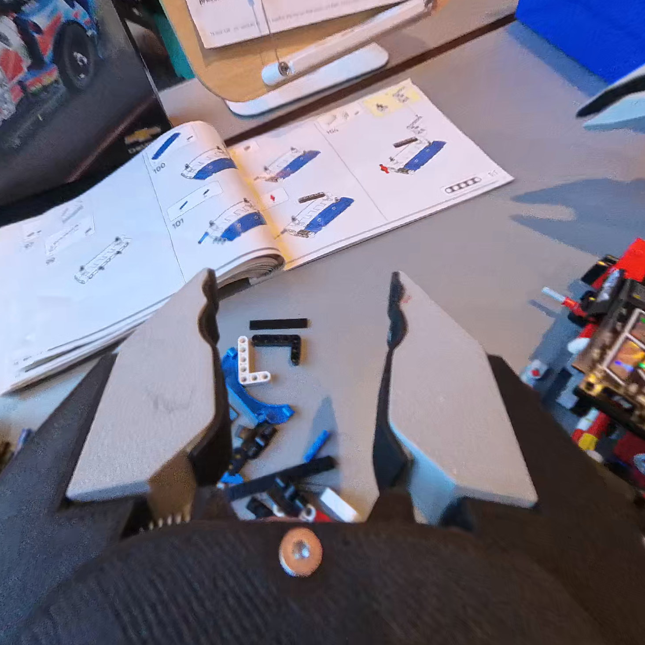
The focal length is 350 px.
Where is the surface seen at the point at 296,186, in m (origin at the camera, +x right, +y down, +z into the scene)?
(-0.028, -0.141, 0.356)

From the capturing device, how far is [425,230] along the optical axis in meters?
0.328

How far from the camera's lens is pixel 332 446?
0.811 ft

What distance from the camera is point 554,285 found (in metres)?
0.293

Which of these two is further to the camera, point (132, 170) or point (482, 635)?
point (132, 170)

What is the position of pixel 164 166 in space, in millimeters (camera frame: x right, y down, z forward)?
(-151, -149, 321)

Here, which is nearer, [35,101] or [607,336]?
[607,336]

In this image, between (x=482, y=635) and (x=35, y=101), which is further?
(x=35, y=101)

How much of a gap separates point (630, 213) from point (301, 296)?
298mm

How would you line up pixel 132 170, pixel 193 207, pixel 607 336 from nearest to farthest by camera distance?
pixel 607 336 < pixel 193 207 < pixel 132 170

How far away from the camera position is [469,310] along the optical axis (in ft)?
0.945

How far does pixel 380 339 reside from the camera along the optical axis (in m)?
0.281

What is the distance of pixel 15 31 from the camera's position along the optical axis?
27.5cm

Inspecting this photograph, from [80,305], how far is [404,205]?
11.98 inches

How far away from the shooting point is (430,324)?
0.102 meters

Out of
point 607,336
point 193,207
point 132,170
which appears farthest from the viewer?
point 132,170

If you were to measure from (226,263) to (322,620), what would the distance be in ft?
0.833

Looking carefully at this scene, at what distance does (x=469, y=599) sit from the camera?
0.159 ft

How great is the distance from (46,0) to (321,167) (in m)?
0.269

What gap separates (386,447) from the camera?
7.4 cm

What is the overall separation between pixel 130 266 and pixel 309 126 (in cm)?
25.8

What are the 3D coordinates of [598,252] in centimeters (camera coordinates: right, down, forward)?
(22.9, -6.0, 30.5)

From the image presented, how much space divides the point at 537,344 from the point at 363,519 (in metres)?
0.176
